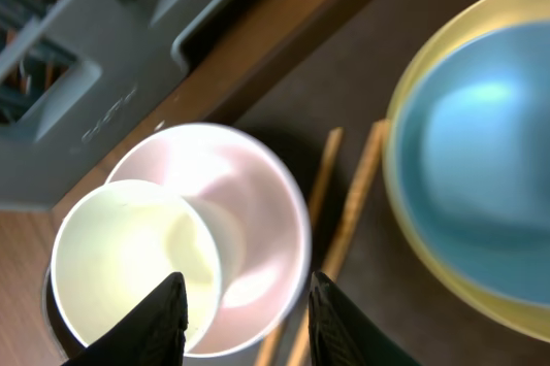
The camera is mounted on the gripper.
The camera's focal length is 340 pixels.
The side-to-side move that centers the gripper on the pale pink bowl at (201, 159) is 1.0 in left.
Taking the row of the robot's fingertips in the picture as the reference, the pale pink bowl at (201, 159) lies above it.
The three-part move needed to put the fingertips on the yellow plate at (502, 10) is 5.3 in right, 3.1 in up and 4.8 in forward.
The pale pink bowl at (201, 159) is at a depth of 7.7 in.
